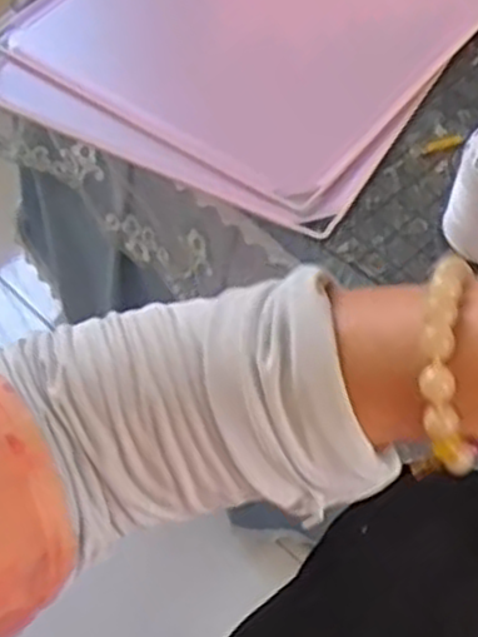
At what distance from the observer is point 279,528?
98.3 centimetres

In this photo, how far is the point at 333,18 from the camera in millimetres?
857

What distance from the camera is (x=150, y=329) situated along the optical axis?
1.004 feet

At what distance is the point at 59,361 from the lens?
31.1 cm

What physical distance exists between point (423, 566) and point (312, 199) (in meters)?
0.309

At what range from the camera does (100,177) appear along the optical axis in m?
0.887

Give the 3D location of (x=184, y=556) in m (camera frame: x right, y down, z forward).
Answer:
(-0.059, 0.259, 0.971)

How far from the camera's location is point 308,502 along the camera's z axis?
12.22 inches

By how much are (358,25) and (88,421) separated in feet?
2.111

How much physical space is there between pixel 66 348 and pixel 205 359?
0.182 ft

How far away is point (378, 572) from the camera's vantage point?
0.541 m

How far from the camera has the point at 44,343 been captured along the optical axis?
0.318 meters

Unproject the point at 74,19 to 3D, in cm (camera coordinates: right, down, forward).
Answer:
(-15.2, -27.6, 87.1)

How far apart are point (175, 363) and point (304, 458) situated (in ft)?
0.168

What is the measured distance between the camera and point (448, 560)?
52.6 cm

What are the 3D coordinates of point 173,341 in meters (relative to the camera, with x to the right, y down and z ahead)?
(-0.021, 0.008, 0.296)
